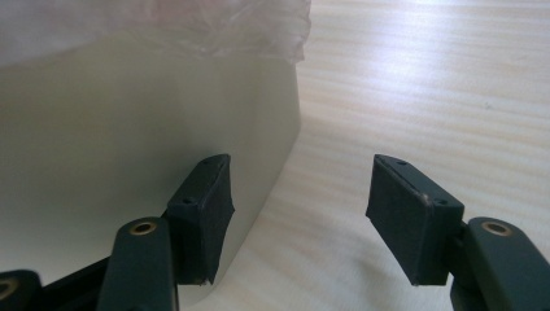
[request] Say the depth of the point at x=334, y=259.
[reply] approx. 12.9 centimeters
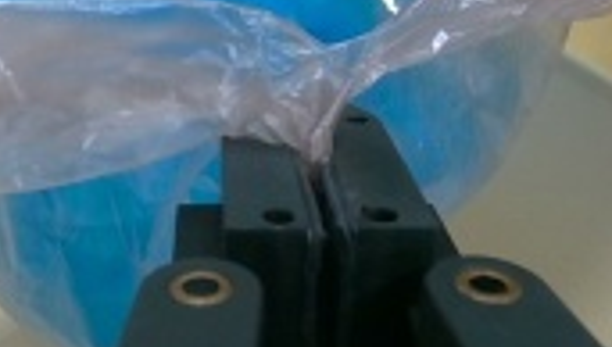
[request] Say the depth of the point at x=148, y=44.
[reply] approx. 11.4 centimeters
